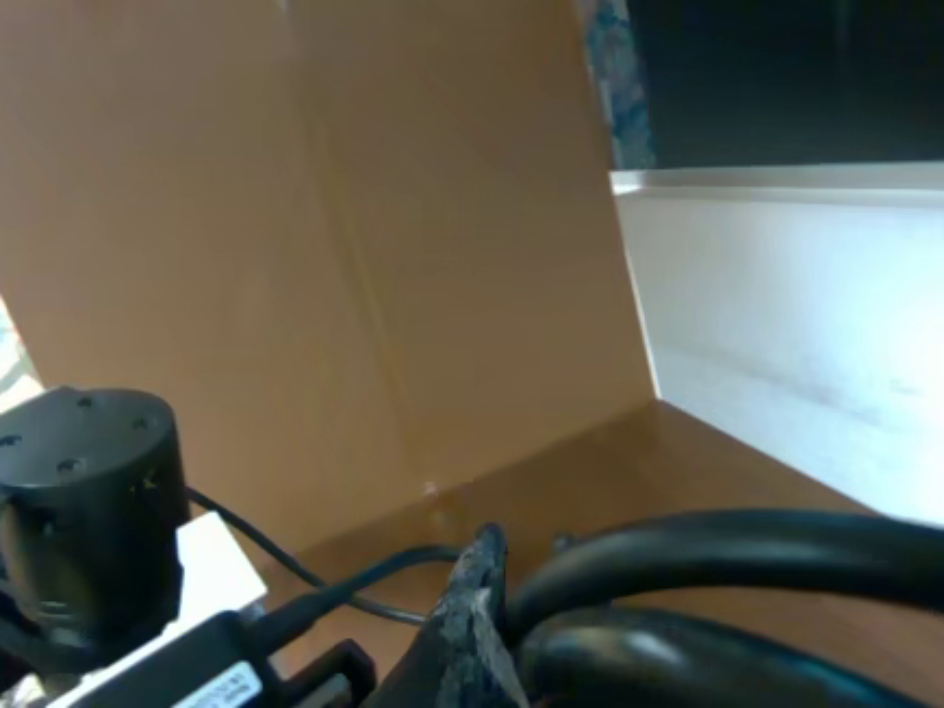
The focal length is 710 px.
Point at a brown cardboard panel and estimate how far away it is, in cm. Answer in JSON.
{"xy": [304, 231], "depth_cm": 94.3}
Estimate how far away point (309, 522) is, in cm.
102.6
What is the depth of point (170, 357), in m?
0.908
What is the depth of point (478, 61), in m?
0.996
